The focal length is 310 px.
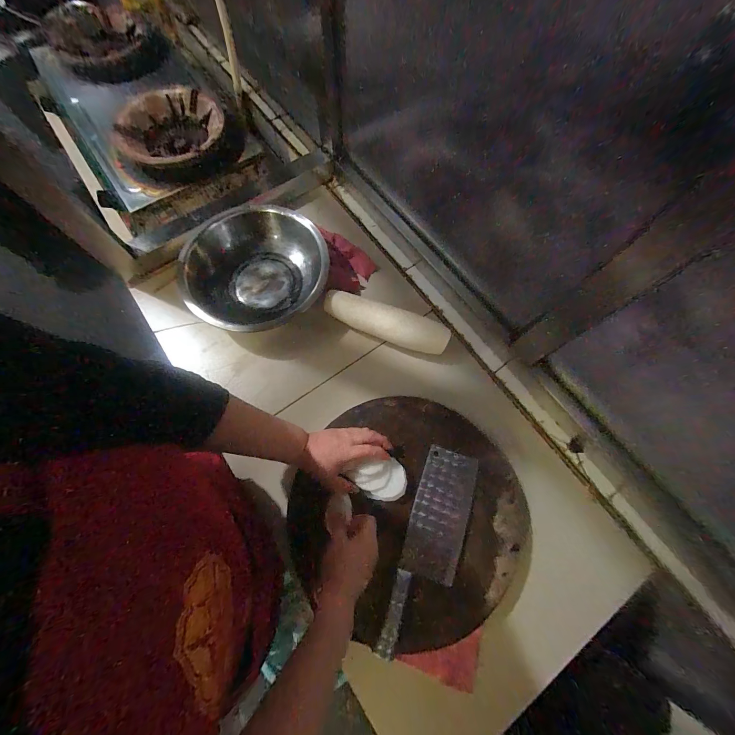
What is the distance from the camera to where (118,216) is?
779 millimetres

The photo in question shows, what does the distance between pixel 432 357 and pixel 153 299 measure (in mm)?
601

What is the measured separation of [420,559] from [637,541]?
387mm

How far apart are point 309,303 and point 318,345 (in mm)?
89

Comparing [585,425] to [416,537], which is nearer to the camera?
[416,537]

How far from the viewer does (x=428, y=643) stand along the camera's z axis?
0.451m

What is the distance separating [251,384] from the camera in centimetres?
61.7

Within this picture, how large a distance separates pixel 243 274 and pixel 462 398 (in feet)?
1.756

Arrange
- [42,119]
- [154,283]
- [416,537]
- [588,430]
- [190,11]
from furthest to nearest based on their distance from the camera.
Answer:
[42,119] → [190,11] → [154,283] → [588,430] → [416,537]

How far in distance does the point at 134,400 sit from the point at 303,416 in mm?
277

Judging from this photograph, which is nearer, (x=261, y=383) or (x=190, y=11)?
(x=261, y=383)

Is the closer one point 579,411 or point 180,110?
point 579,411

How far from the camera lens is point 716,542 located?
49.4cm

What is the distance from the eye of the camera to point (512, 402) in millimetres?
620

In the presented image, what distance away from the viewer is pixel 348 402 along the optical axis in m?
0.623

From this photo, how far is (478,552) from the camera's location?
49.7 cm

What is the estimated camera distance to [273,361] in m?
0.631

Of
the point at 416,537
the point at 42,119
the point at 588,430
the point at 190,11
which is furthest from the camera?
the point at 42,119

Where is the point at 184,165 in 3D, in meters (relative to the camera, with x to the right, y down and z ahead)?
(-0.415, -0.458, 0.706)

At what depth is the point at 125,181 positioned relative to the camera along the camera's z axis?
0.700 metres

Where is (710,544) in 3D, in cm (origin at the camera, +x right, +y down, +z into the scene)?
(54.8, 28.4, 49.8)

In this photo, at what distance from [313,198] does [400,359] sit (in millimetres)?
468

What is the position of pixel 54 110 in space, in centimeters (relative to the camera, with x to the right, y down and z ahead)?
(-88.6, -72.9, 88.2)
